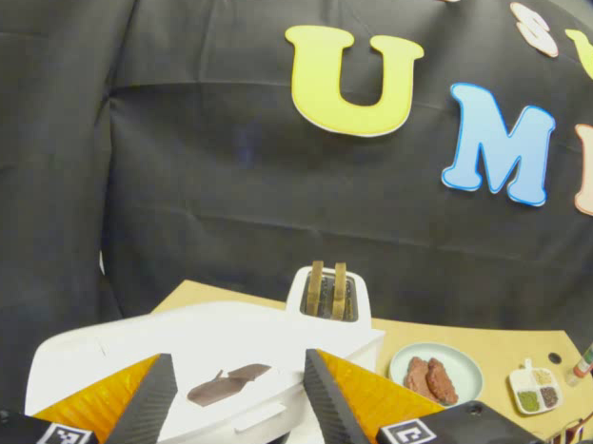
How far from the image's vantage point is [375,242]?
78.1 centimetres

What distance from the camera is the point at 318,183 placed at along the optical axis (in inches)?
29.40

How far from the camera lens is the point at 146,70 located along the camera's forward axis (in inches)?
28.48

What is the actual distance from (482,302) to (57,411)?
1021 mm

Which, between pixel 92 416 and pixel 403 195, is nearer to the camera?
pixel 92 416

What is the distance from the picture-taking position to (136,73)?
2.387ft

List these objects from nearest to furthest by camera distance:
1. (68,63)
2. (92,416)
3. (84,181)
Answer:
(92,416)
(68,63)
(84,181)

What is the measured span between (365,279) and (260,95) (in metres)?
0.61

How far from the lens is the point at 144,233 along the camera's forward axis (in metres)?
0.83

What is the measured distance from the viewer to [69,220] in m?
0.69

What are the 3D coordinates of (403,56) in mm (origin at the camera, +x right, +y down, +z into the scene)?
(298, -470, 638)

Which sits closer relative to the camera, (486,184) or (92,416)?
(92,416)

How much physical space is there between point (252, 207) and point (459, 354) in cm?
65.1

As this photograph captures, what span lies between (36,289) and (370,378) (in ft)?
2.92

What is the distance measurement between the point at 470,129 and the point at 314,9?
0.55 m

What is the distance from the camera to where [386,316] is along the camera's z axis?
844mm

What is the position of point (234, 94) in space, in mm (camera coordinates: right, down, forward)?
(-146, -377, 713)

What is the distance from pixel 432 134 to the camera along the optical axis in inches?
26.97

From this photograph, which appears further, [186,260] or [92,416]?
[186,260]

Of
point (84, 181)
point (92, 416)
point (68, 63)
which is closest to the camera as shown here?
point (92, 416)

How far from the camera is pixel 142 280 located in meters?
0.88

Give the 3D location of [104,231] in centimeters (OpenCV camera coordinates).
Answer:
(-62.0, 3.4, 84.5)

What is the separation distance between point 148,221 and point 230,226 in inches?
10.26
